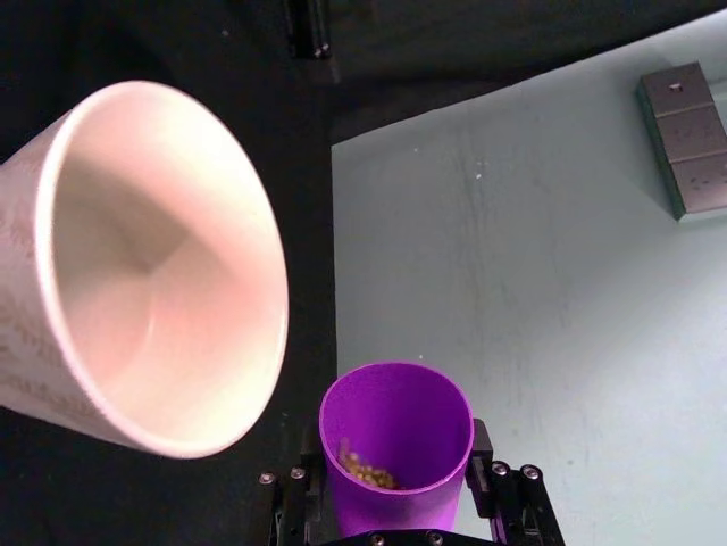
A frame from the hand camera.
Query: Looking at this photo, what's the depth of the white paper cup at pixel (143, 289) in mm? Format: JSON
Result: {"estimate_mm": 224}
